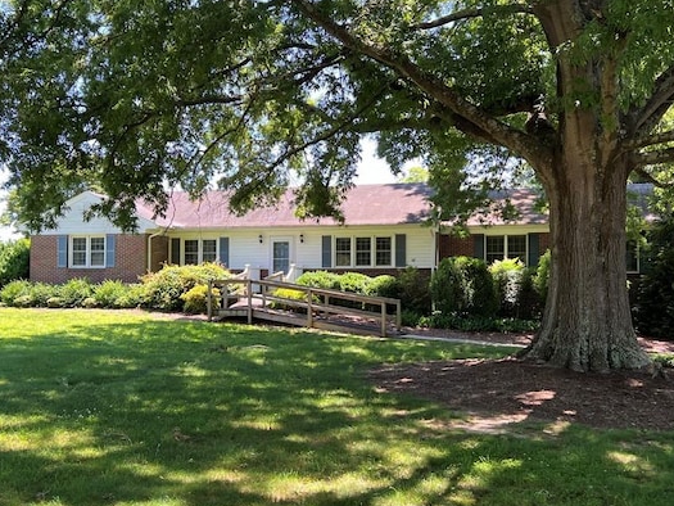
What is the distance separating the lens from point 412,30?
31.1 ft

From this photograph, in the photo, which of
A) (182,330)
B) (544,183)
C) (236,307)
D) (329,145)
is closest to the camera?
(544,183)

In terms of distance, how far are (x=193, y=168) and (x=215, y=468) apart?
8023 millimetres

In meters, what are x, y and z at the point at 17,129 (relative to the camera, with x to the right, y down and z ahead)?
(-4.25, -1.65, 8.38)

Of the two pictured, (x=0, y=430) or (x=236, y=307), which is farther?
(x=236, y=307)

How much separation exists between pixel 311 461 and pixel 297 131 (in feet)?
30.5

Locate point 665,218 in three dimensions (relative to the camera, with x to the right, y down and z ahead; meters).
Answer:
(9.39, -0.97, 18.54)

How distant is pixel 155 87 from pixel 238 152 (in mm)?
5431

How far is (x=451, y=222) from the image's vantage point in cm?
2305

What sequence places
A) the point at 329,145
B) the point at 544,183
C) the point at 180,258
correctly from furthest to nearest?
the point at 180,258 > the point at 329,145 > the point at 544,183

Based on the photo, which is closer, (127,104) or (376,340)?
(127,104)

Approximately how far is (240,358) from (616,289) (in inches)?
238

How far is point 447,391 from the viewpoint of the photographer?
838cm

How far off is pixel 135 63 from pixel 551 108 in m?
5.69

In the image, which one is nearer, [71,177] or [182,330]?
[71,177]

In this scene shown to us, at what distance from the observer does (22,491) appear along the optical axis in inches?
170

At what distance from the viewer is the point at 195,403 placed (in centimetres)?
723

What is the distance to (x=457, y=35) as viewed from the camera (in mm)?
10939

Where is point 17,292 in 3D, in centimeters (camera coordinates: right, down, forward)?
(-1189, 146, 2334)

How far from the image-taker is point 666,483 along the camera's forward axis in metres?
4.82

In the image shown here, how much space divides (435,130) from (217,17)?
14.5ft

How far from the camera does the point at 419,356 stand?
1180 centimetres

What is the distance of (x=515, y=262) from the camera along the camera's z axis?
67.9ft
